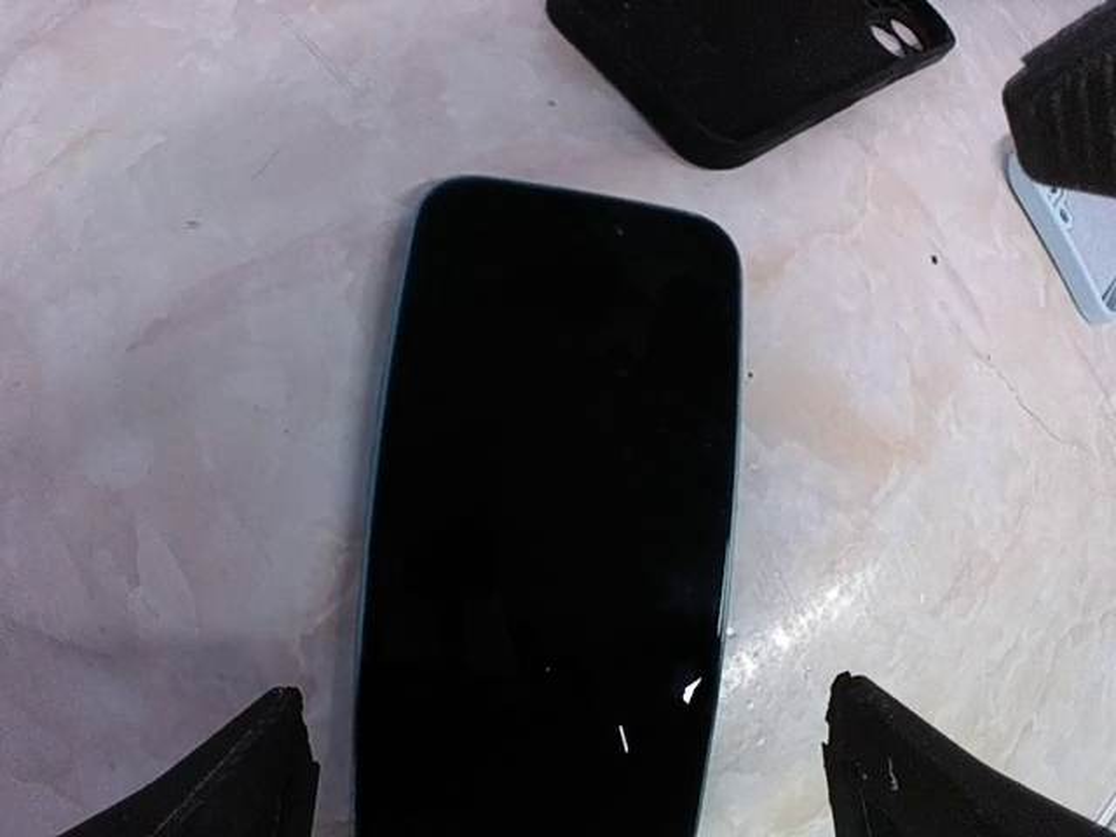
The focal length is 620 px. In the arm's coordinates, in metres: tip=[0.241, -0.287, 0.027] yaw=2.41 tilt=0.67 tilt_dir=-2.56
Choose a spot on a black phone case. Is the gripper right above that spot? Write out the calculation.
Black phone case: at (748, 70)
Where the gripper would land: (551, 702)
Gap right in the picture ~ 0.058 m
Gap up in the picture ~ 0.156 m
Picture right, in the arm's axes = (cos(yaw), sin(yaw)) = (cos(2.41), sin(2.41)) = (-0.744, 0.668)
Picture up, in the arm's axes = (-sin(yaw), cos(yaw)) = (-0.668, -0.744)
Move = gap right * picture right + gap up * picture up = 0.058 * (-0.744, 0.668) + 0.156 * (-0.668, -0.744) = (-0.147, -0.077) m
Target = tip + move = (0.241, -0.287) + (-0.147, -0.077) = (0.094, -0.364) m
Length of the move = sqrt((-0.147)**2 + (-0.077)**2) = 0.166 m
Lined up (within 0.02 m)? 0.166 >= 0.02, so no
